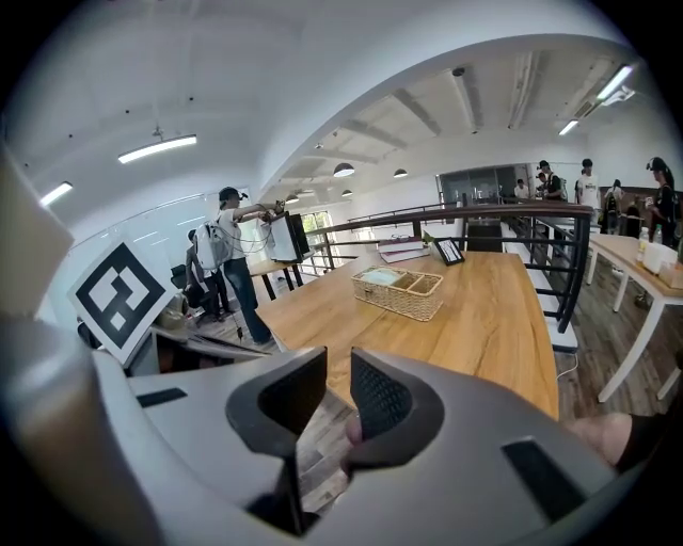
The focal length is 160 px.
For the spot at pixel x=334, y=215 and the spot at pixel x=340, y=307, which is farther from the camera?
The spot at pixel x=334, y=215

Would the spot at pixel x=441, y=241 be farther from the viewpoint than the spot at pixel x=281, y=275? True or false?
False

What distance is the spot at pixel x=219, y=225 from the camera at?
131 centimetres

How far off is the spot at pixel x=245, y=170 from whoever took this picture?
300 centimetres

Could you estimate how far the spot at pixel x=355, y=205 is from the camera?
678 centimetres

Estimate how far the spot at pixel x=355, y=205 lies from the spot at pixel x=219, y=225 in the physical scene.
627 centimetres

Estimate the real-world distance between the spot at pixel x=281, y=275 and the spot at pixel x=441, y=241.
354 centimetres

